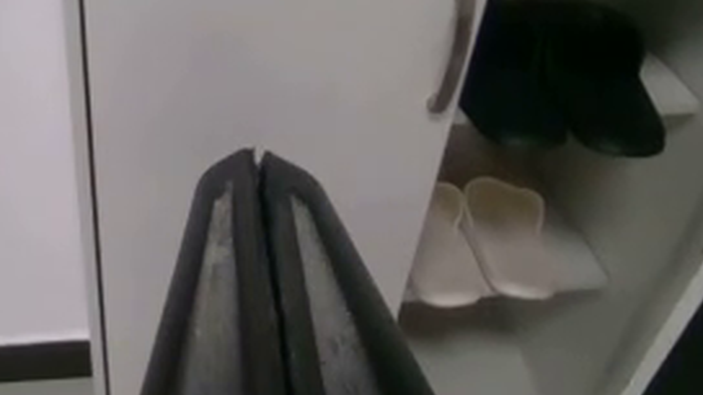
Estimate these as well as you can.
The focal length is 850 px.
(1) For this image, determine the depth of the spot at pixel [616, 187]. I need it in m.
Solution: 0.869 m
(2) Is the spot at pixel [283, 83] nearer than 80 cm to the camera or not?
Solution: yes
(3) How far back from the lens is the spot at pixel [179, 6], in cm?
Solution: 47.4 cm
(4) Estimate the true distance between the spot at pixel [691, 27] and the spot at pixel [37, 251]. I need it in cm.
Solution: 68.7 cm
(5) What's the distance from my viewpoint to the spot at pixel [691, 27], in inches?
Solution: 29.8 in
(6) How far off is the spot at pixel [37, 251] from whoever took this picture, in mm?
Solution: 935 mm
